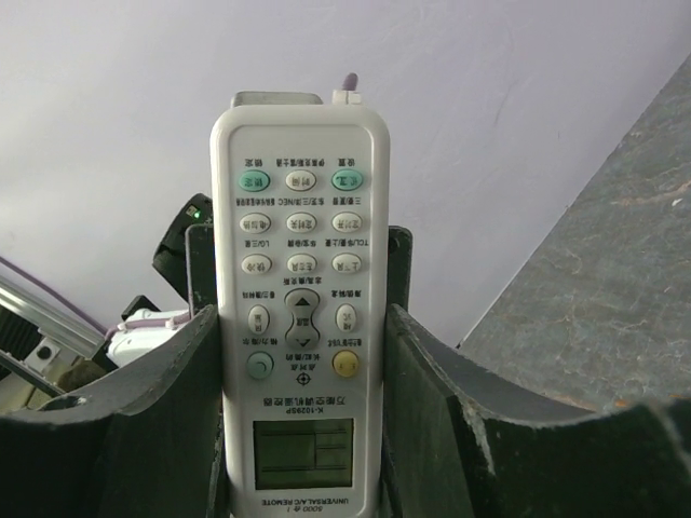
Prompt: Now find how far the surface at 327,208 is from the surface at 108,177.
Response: 74.4cm

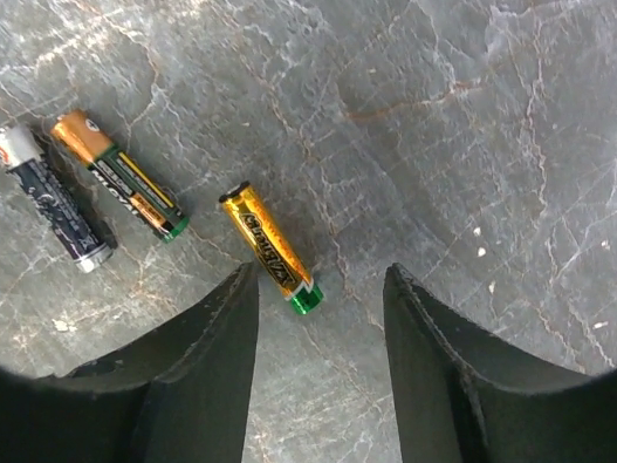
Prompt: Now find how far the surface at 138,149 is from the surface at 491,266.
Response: 11.5cm

